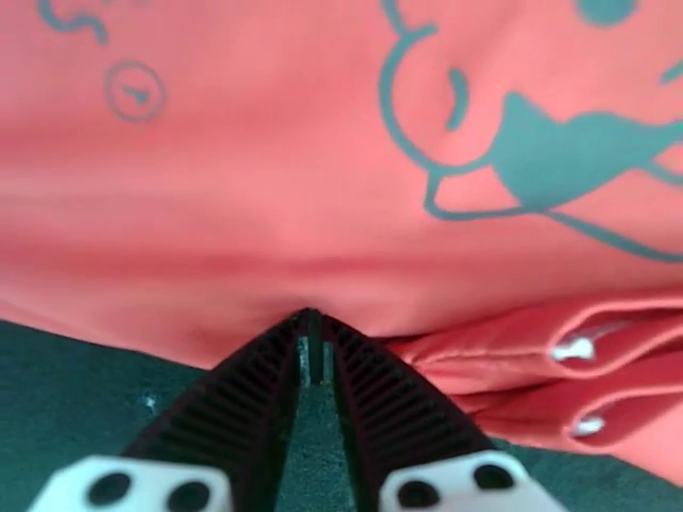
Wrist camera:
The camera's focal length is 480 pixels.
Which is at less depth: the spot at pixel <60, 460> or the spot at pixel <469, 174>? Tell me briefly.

The spot at pixel <469, 174> is nearer the lens.

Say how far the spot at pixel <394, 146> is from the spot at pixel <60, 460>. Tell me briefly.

Estimated: 7.2 in.

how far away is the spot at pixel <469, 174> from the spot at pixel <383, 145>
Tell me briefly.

Looks like 0.8 in.

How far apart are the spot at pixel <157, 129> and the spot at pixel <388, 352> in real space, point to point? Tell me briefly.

It comes to 2.8 in.

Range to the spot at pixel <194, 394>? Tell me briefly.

It's roughly 3.8 in from the lens.

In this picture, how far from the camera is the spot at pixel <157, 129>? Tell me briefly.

Around 4.1 in.

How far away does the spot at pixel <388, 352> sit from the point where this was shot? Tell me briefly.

Close to 4.3 in.

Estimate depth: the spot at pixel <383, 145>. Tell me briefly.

Its depth is about 4.0 in.

